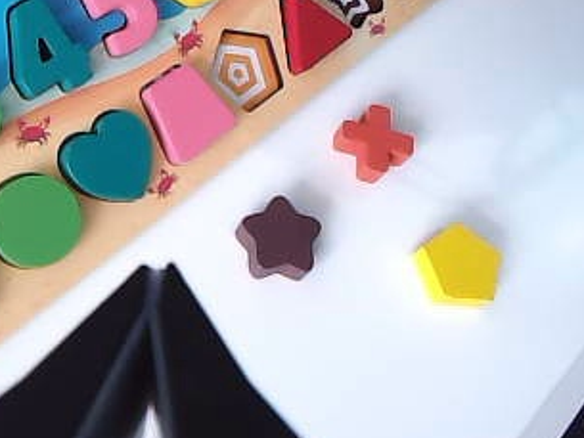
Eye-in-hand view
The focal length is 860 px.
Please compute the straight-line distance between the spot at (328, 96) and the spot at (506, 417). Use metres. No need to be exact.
It's about 0.16 metres.
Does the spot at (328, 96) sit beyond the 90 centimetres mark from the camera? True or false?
false
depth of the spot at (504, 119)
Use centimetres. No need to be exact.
42 centimetres or so.
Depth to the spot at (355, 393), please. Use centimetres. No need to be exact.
The camera is 36 centimetres from the spot at (355, 393).
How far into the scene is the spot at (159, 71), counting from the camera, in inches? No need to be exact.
That's 14 inches.
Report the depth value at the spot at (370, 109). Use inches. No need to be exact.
About 15 inches.
